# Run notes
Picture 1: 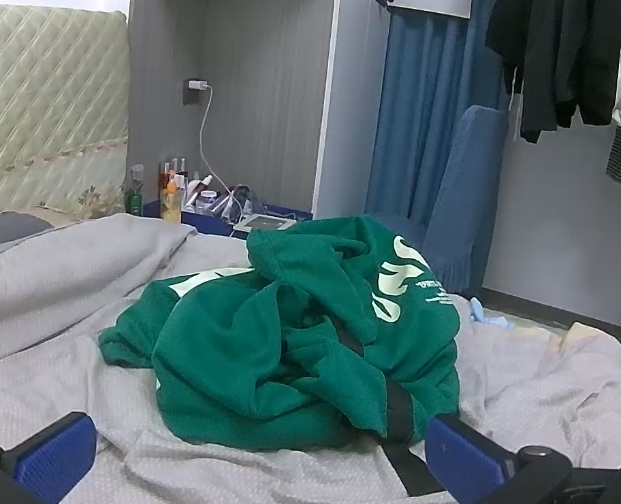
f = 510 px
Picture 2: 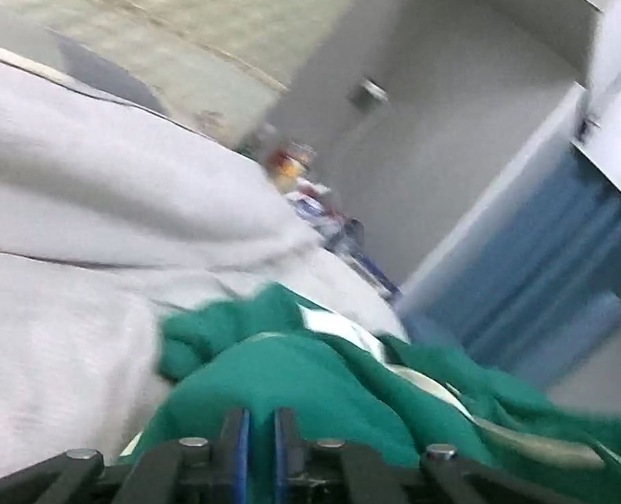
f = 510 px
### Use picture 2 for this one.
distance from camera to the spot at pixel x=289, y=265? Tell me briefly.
The depth of the spot at pixel x=289, y=265 is 0.63 m.

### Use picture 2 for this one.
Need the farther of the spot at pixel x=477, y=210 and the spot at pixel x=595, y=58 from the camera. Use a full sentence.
Of the spot at pixel x=477, y=210 and the spot at pixel x=595, y=58, the one sitting further away is the spot at pixel x=477, y=210.

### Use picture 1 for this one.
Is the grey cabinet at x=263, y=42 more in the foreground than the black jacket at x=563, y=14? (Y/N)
N

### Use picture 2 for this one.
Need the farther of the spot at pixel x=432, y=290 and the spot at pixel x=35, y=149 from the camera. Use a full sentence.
Seen from the camera, of the spot at pixel x=432, y=290 and the spot at pixel x=35, y=149 the further one is the spot at pixel x=432, y=290.

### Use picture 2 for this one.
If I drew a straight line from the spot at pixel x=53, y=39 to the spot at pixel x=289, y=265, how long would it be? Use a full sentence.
The distance from the spot at pixel x=53, y=39 to the spot at pixel x=289, y=265 is 0.40 m.

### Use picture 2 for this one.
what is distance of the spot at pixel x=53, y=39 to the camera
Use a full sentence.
From the lens, the spot at pixel x=53, y=39 is about 0.48 m away.

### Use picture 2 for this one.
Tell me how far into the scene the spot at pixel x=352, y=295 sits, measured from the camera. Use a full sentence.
Looking through the camera, the spot at pixel x=352, y=295 is about 0.65 m away.

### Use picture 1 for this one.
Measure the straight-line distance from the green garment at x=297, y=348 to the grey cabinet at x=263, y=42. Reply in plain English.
Straight-line distance, the green garment at x=297, y=348 to the grey cabinet at x=263, y=42: 1.31 m.

